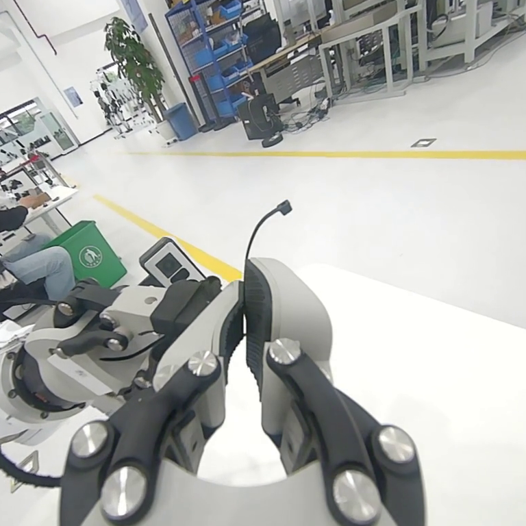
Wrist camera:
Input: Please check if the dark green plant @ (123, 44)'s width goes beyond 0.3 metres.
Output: Yes.
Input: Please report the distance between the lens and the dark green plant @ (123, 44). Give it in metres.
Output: 4.51 metres.
